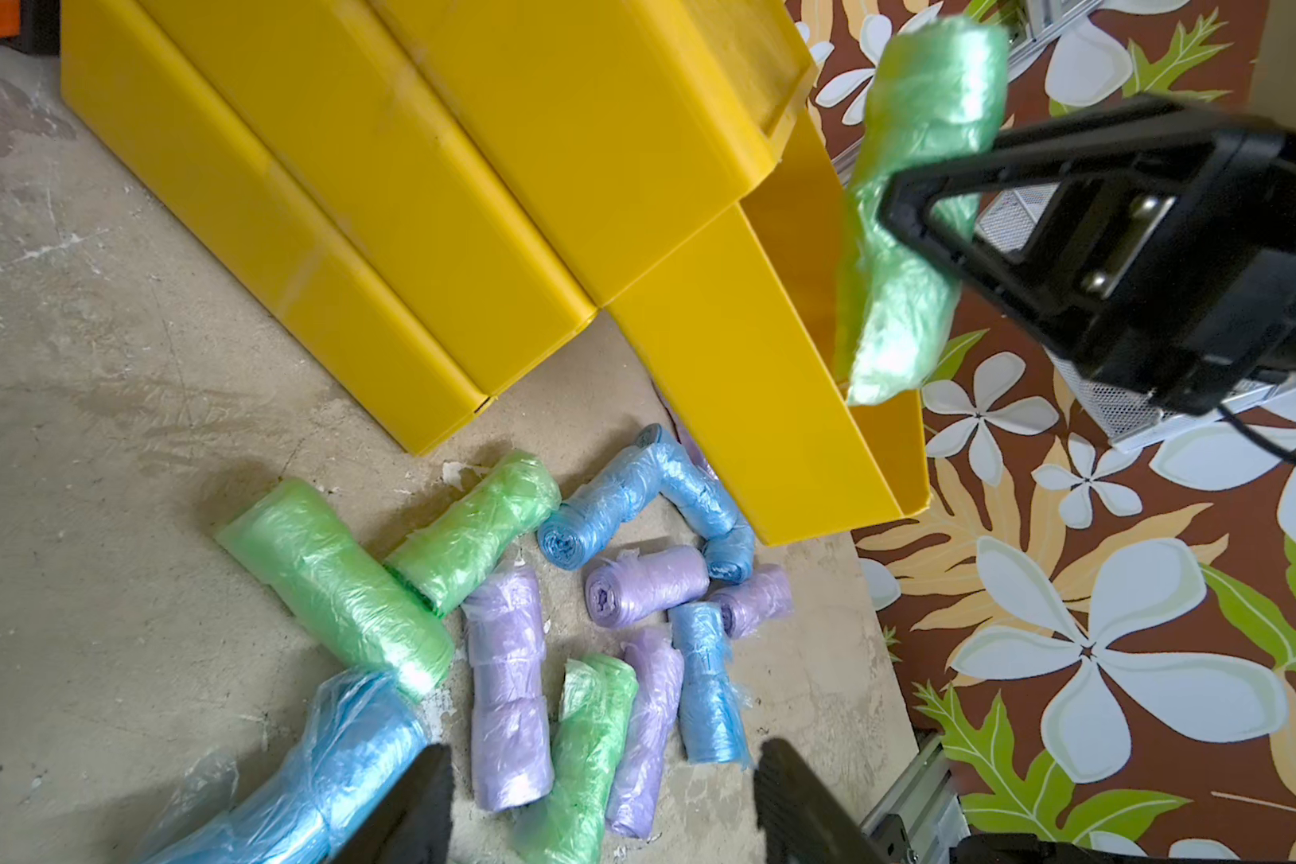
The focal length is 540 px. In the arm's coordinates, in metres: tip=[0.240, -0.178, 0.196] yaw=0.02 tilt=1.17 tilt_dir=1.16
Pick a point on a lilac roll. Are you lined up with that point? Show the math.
Lilac roll: pixel (504, 614)
Spot straight below the gripper: (315, 786)
Error right in the picture ≈ 0.072 m
Error up in the picture ≈ 0.072 m
Picture right, in the arm's axes = (cos(yaw), sin(yaw)) = (cos(0.02), sin(0.02)) = (1.000, 0.020)
Picture up, in the arm's axes = (-sin(yaw), cos(yaw)) = (-0.020, 1.000)
Move = error right × picture right + error up × picture up = 0.072 × (1.000, 0.020) + 0.072 × (-0.020, 1.000) = (0.071, 0.073) m
Goal = tip + move = (0.240, -0.178) + (0.071, 0.073) = (0.311, -0.105) m
Length of the move = √(0.071² + 0.073²) = 0.102 m
Lined up (within 0.02 m)? 0.102 ≥ 0.02, so no
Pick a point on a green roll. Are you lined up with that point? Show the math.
Green roll: pixel (293, 545)
Spot straight below the gripper: (315, 786)
Error right in the picture ≈ -0.028 m
Error up in the picture ≈ 0.079 m
Picture right, in the arm's axes = (cos(yaw), sin(yaw)) = (cos(0.02), sin(0.02)) = (1.000, 0.020)
Picture up, in the arm's axes = (-sin(yaw), cos(yaw)) = (-0.020, 1.000)
Move = error right × picture right + error up × picture up = -0.028 × (1.000, 0.020) + 0.079 × (-0.020, 1.000) = (-0.030, 0.078) m
Goal = tip + move = (0.240, -0.178) + (-0.030, 0.078) = (0.210, -0.100) m
Length of the move = √((-0.030)² + 0.078²) = 0.084 m
Lined up (within 0.02 m)? 0.084 ≥ 0.02, so no
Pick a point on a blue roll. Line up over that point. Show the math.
Blue roll: pixel (711, 724)
Spot straight below the gripper: (315, 786)
Error right in the picture ≈ 0.243 m
Error up in the picture ≈ 0.036 m
Picture right, in the arm's axes = (cos(yaw), sin(yaw)) = (cos(0.02), sin(0.02)) = (1.000, 0.020)
Picture up, in the arm's axes = (-sin(yaw), cos(yaw)) = (-0.020, 1.000)
Move = error right × picture right + error up × picture up = 0.243 × (1.000, 0.020) + 0.036 × (-0.020, 1.000) = (0.242, 0.041) m
Goal = tip + move = (0.240, -0.178) + (0.242, 0.041) = (0.482, -0.137) m
Length of the move = √(0.242² + 0.041²) = 0.245 m
Lined up before the move (within 0.02 m)? 0.245 ≥ 0.02, so no
